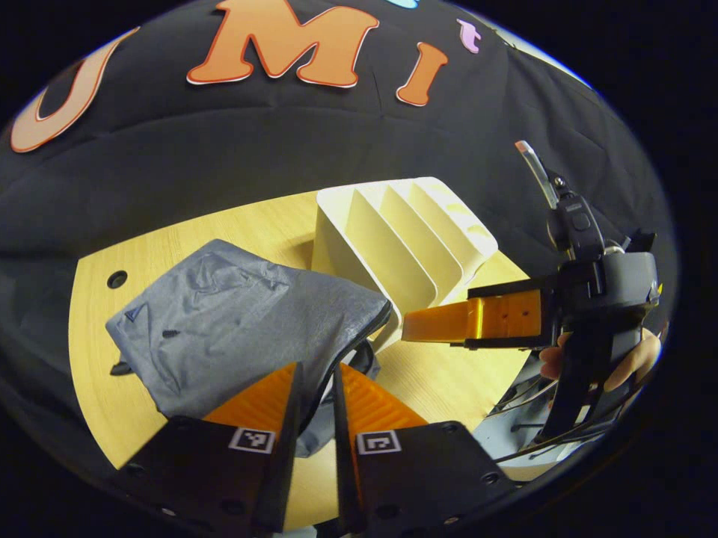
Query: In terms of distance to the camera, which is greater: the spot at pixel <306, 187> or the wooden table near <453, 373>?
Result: spot at pixel <306, 187>
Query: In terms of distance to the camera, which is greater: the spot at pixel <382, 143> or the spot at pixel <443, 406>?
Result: spot at pixel <382, 143>
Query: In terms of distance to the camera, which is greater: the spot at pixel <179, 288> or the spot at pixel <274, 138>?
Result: spot at pixel <274, 138>
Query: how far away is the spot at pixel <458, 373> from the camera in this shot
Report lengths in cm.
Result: 40.1
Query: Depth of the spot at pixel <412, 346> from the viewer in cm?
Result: 41.4
